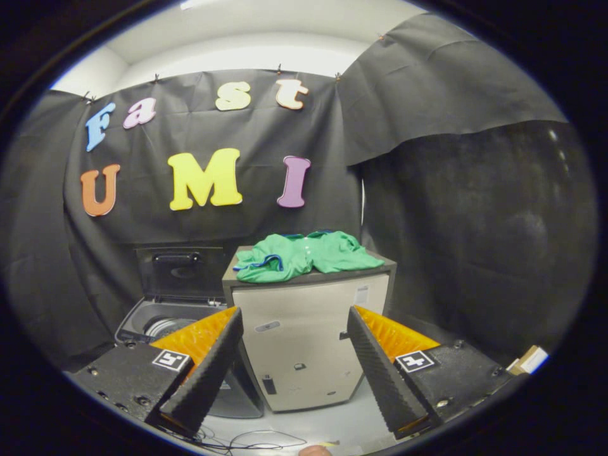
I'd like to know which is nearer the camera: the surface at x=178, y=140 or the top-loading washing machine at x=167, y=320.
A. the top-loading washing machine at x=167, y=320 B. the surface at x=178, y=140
A.
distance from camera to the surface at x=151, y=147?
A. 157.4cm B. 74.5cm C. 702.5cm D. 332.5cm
B.
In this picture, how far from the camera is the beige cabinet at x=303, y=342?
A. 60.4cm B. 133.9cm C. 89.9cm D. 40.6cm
D.
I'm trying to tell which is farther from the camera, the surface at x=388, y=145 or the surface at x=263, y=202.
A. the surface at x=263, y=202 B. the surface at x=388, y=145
A.
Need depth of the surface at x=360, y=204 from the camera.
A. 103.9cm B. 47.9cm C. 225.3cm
A.
